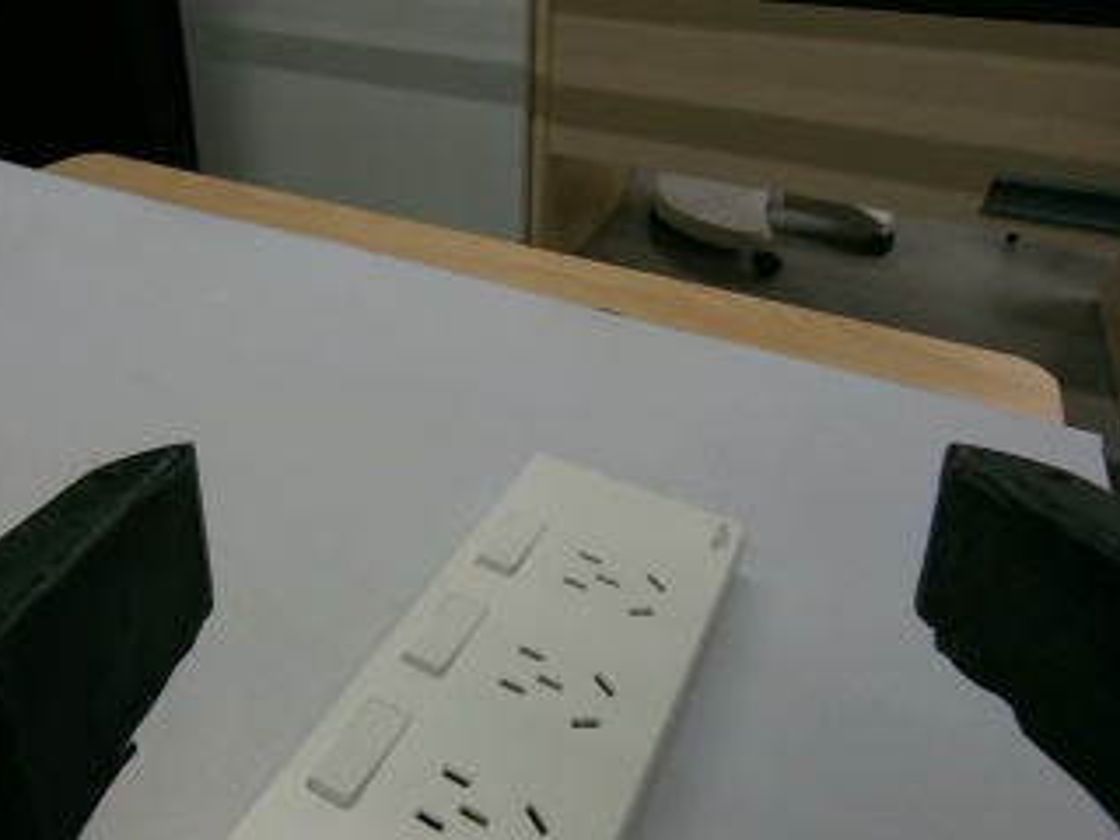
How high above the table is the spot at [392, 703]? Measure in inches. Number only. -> 0.9
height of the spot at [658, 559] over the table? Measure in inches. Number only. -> 0.9
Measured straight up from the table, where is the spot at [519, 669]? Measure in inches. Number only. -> 0.9
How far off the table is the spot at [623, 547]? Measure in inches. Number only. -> 0.9
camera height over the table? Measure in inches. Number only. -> 8.6
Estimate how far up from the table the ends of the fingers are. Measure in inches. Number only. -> 5.7
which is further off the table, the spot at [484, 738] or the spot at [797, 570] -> spot at [484, 738]
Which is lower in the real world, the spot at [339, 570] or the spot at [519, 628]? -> spot at [339, 570]
